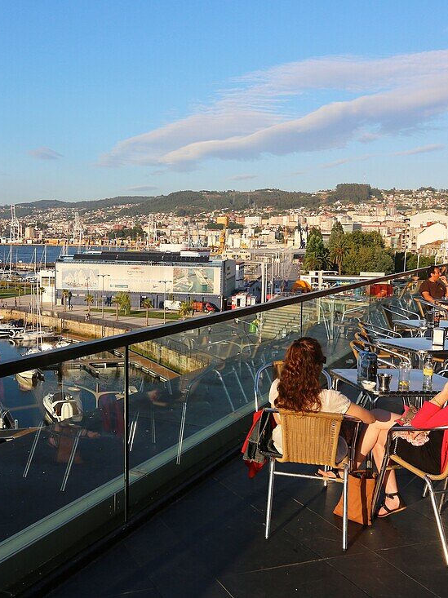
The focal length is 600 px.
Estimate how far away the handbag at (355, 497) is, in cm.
330.5
